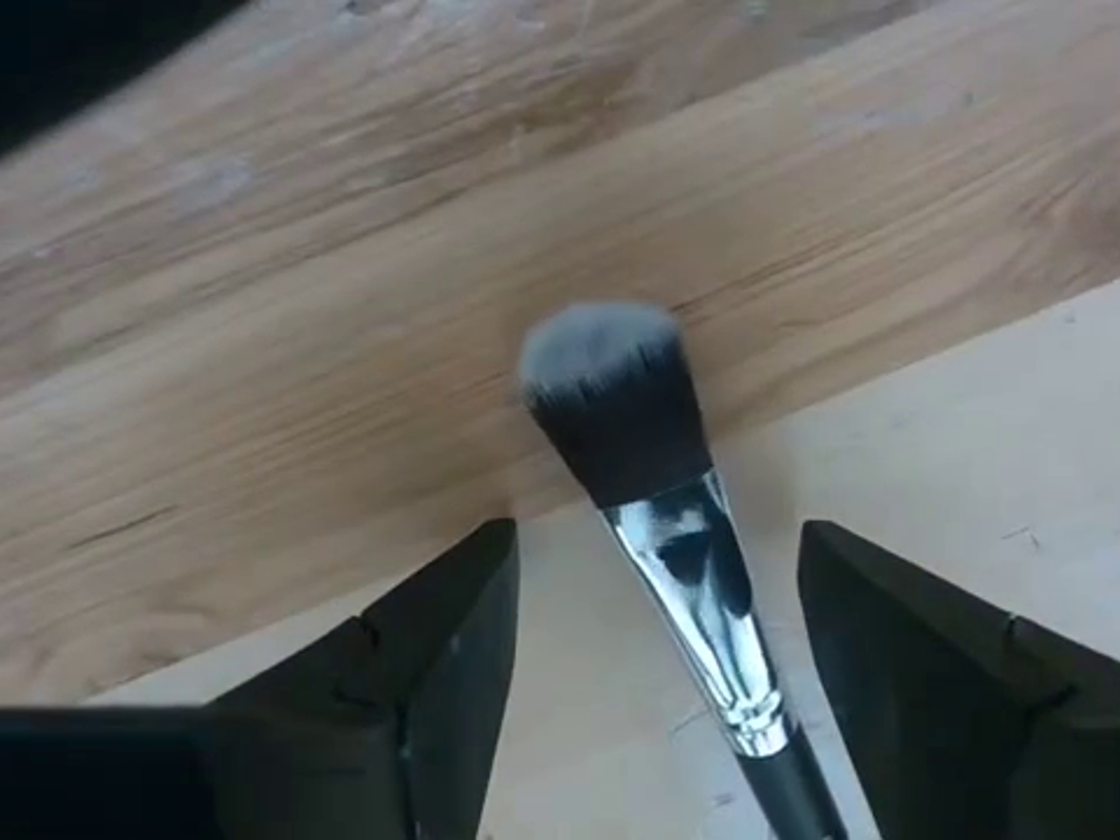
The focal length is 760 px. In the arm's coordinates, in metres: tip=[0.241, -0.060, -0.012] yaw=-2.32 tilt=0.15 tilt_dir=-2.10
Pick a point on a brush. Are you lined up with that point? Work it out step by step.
Brush: pixel (649, 500)
Where the gripper would land: (665, 558)
Error right in the picture ~ -0.004 m
Error up in the picture ~ 0.010 m
Picture right, in the arm's axes = (cos(yaw), sin(yaw)) = (cos(-2.32), sin(-2.32)) = (-0.681, -0.732)
Picture up, in the arm's axes = (-sin(yaw), cos(yaw)) = (0.732, -0.681)
Move = error right * picture right + error up * picture up = -0.004 * (-0.681, -0.732) + 0.010 * (0.732, -0.681) = (0.010, -0.004) m
Goal = tip + move = (0.241, -0.060) + (0.010, -0.004) = (0.251, -0.064) m
Length of the move = sqrt(0.010**2 + (-0.004)**2) = 0.011 m
Lined up (within 0.02 m)? 0.011 < 0.02, so yes
